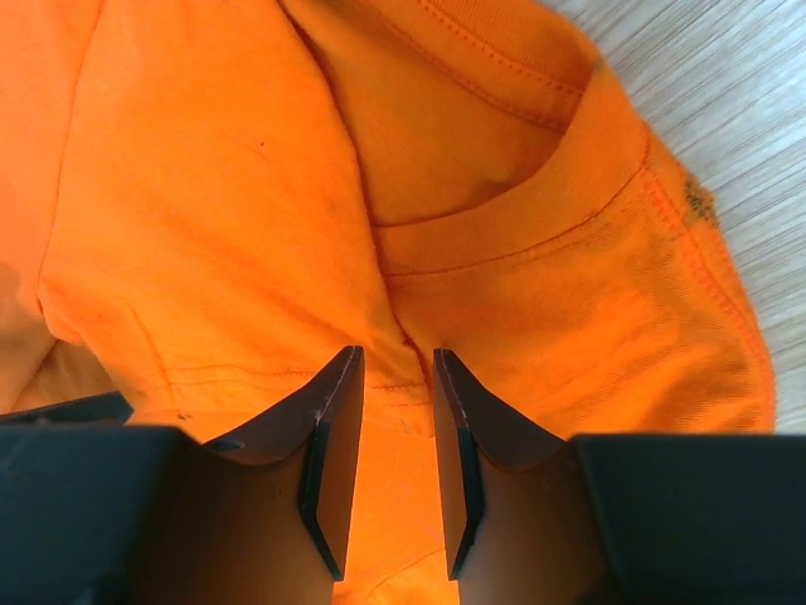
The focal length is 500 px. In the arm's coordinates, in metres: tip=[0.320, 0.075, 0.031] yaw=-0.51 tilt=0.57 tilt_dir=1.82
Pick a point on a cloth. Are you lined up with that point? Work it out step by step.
Cloth: pixel (249, 188)
Where the gripper would land: (418, 333)
Gap right in the picture: about -0.061 m
Gap up in the picture: about 0.043 m
Picture right, in the arm's axes = (cos(yaw), sin(yaw)) = (cos(-0.51), sin(-0.51)) = (0.873, -0.488)
Picture up, in the arm's axes = (-sin(yaw), cos(yaw)) = (0.488, 0.873)
Move = gap right * picture right + gap up * picture up = -0.061 * (0.873, -0.488) + 0.043 * (0.488, 0.873) = (-0.032, 0.067) m
Target = tip + move = (0.320, 0.075) + (-0.032, 0.067) = (0.288, 0.142) m
Distance to move = sqrt((-0.032)^2 + 0.067^2) = 0.074 m
Lined up (within 0.02 m)? 0.074 >= 0.02, so no
